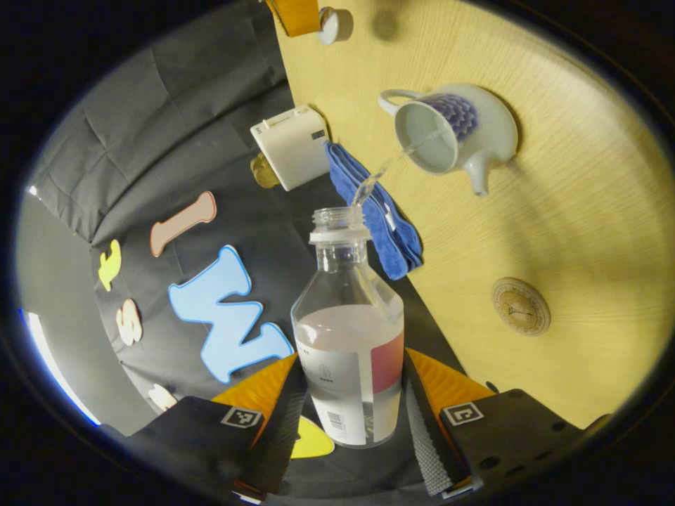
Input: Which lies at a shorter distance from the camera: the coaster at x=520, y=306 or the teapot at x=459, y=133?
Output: the teapot
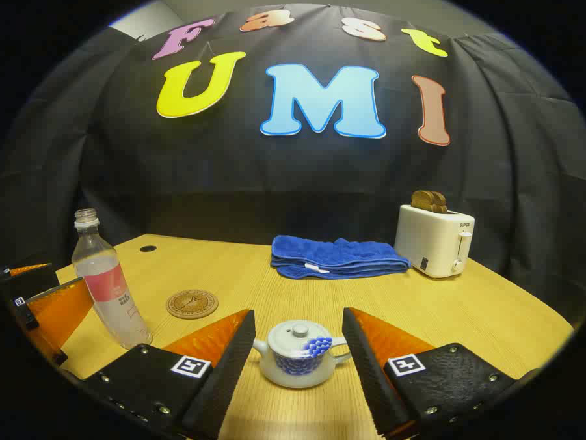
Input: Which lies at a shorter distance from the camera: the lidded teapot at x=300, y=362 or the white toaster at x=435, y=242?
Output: the lidded teapot
